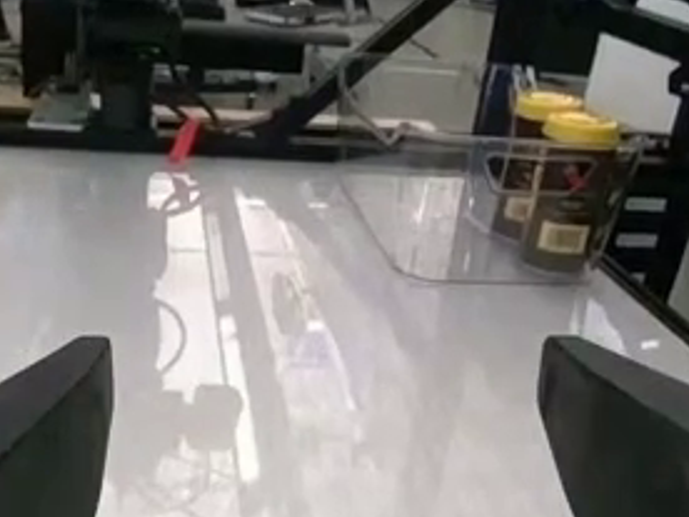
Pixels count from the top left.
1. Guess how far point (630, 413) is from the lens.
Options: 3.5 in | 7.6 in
3.5 in
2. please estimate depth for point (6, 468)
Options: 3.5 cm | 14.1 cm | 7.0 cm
7.0 cm
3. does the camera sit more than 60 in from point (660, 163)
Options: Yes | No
No
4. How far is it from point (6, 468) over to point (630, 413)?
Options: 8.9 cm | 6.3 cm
6.3 cm
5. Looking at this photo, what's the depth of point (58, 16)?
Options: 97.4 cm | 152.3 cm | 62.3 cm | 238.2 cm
97.4 cm
